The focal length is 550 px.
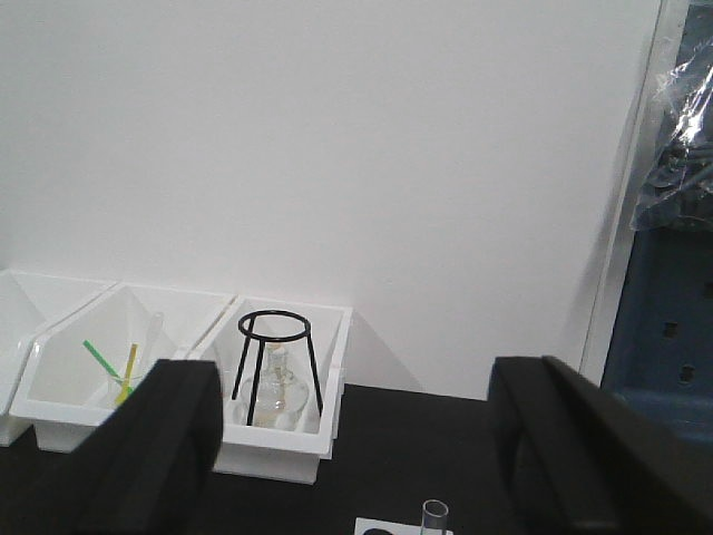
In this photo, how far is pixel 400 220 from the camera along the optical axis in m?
0.703

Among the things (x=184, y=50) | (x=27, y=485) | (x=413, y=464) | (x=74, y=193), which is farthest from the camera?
(x=74, y=193)

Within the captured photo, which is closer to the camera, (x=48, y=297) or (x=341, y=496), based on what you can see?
(x=341, y=496)

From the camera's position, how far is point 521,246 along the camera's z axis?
0.703 meters

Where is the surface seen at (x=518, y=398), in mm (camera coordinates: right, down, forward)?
(29, 26, 98)

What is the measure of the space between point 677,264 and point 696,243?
32mm

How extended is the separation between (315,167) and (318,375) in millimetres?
257

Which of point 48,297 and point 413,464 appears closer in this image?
point 413,464

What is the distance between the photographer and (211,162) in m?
0.698

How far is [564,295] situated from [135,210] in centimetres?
57.0

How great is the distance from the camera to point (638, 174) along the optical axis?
65.5 cm

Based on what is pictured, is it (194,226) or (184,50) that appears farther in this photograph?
(194,226)

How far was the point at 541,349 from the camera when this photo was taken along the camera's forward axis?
73.6 centimetres

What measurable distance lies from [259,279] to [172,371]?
0.638 meters

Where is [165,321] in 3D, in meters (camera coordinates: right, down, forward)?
(-0.257, 0.097, 0.745)

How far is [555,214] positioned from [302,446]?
1.359ft

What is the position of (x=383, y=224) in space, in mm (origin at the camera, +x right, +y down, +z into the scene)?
(37, -33, 706)

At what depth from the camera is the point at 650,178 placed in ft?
1.965

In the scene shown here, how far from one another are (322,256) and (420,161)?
178mm

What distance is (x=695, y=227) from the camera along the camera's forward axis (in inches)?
23.23

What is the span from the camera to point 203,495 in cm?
53.4

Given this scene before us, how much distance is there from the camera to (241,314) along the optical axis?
705 mm

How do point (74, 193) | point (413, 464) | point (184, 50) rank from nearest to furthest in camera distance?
point (413, 464) < point (184, 50) < point (74, 193)
